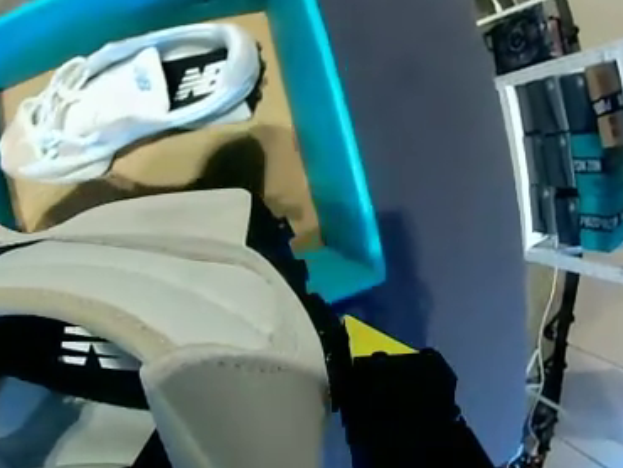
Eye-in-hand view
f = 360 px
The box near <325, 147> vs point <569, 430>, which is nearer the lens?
The box near <325, 147>
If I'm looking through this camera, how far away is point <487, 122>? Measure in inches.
17.8 in
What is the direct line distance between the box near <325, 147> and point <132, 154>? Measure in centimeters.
20.9 cm
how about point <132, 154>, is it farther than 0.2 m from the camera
Yes
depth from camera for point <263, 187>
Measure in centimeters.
37.9 cm
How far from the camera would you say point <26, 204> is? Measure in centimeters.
31.1 cm
